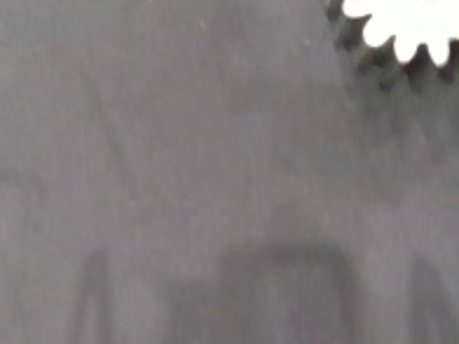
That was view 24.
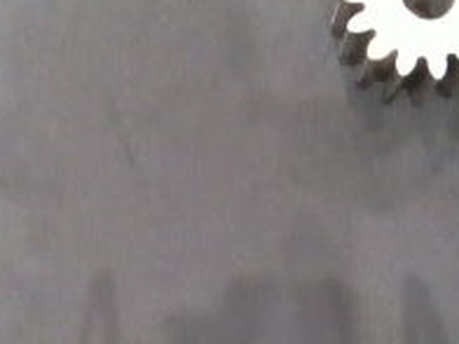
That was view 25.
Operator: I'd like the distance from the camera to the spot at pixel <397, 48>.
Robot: ~22.8 cm
